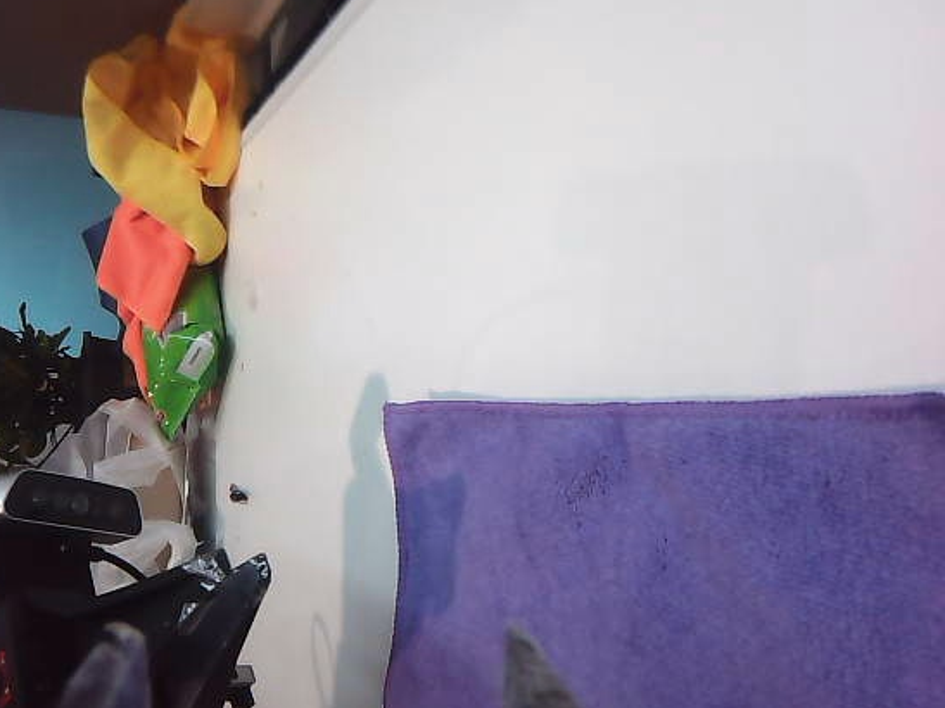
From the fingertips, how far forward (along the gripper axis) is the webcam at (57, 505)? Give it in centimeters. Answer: 19 cm
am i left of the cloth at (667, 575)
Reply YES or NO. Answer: YES
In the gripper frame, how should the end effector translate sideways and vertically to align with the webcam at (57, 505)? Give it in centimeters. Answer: left by 15 cm, down by 16 cm
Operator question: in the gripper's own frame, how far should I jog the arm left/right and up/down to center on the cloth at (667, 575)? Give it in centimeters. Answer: right by 8 cm, down by 10 cm
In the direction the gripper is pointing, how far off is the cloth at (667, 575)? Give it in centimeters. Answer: 9 cm
